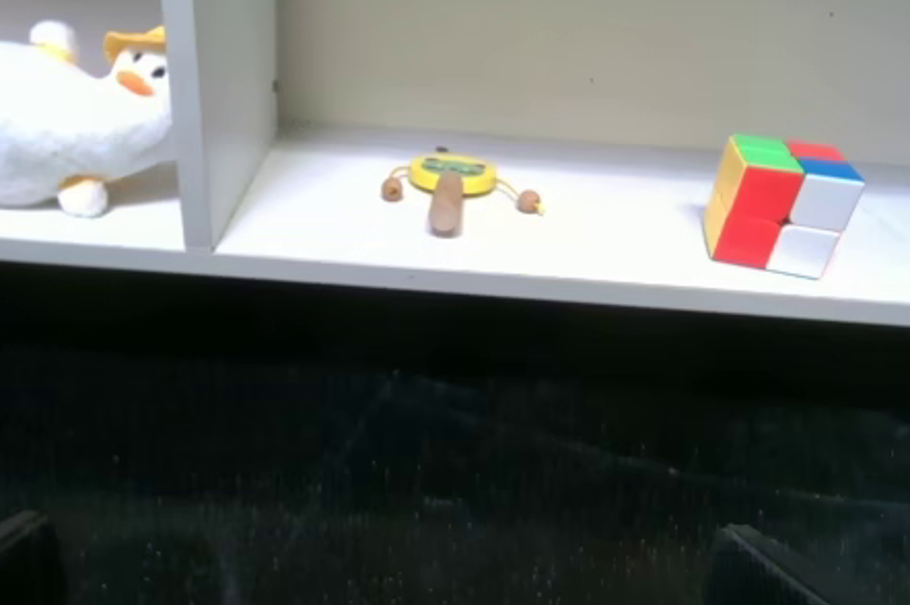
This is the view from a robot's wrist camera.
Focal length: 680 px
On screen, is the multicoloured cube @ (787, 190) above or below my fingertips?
above
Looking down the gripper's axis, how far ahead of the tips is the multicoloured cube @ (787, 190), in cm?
22.1 centimetres
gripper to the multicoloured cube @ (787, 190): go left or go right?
right
